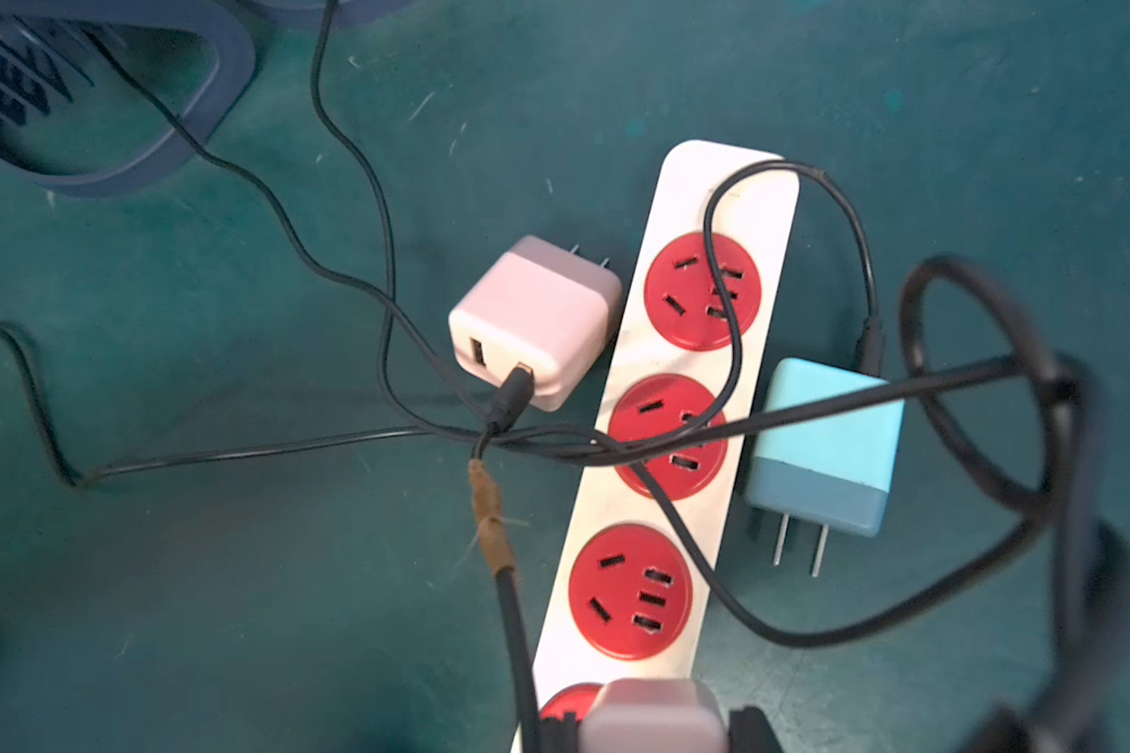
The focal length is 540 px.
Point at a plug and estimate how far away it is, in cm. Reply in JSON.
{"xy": [538, 310], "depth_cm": 18.4}
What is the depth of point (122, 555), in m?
0.222
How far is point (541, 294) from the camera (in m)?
0.186
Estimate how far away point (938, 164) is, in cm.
20.3
